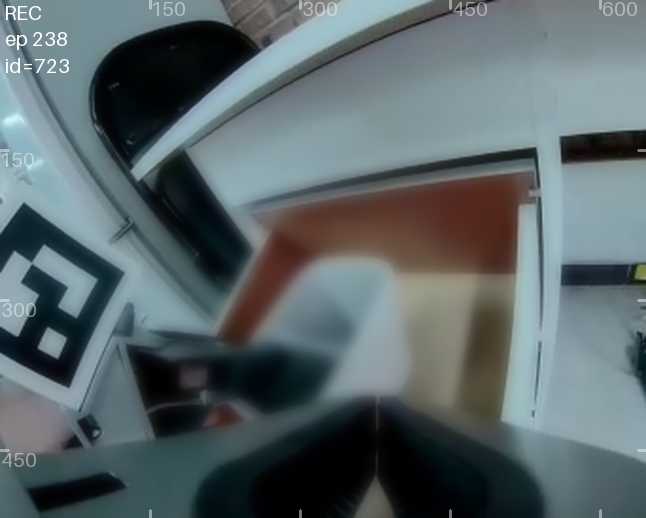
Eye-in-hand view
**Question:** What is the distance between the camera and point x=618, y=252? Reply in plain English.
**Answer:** Somewhere near 0.512 metres.

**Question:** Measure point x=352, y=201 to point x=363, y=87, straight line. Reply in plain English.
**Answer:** Roughly 0.104 metres in a straight line.

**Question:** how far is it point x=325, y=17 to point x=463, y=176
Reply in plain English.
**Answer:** About 0.132 metres.

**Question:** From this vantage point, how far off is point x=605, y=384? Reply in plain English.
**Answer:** Roughly 0.450 metres from the viewpoint.

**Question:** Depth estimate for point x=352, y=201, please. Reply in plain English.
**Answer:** Its depth is about 0.243 metres.

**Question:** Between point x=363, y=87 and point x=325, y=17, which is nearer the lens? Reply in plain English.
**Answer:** Point x=325, y=17 is in front.

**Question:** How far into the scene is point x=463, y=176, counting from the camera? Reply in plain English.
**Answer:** About 0.172 metres.

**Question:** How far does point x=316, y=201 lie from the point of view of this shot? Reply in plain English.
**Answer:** 0.265 metres, roughly.

